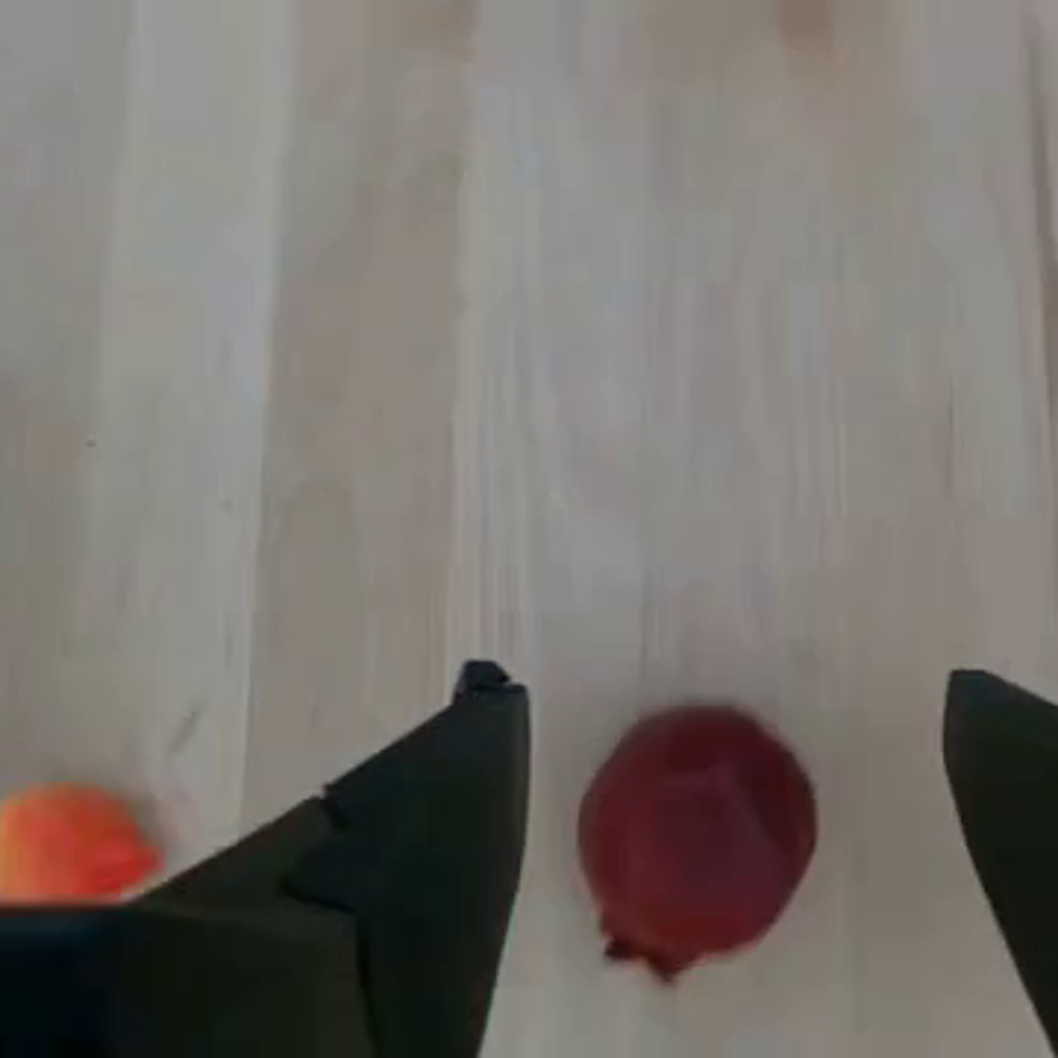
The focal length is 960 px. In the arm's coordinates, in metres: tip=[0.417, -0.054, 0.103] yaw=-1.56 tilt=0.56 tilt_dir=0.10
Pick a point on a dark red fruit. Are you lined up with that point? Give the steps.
Dark red fruit: at (700, 797)
Going straight down, the gripper lands at: (720, 720)
Error right in the picture ≈ -0.004 m
Error up in the picture ≈ -0.014 m
Picture right, in the arm's axes = (cos(yaw), sin(yaw)) = (cos(-1.56), sin(-1.56)) = (0.011, -1.000)
Picture up, in the arm's axes = (-sin(yaw), cos(yaw)) = (1.000, 0.011)
Move = error right * picture right + error up * picture up = -0.004 * (0.011, -1.000) + (-0.014) * (1.000, 0.011) = (-0.014, 0.004) m
New position = tip + move = (0.417, -0.054) + (-0.014, 0.004) = (0.403, -0.050) m
Distance to move = sqrt((-0.014)^2 + 0.004^2) = 0.015 m
Lined up (within 0.02 m)? 0.015 < 0.02, so yes
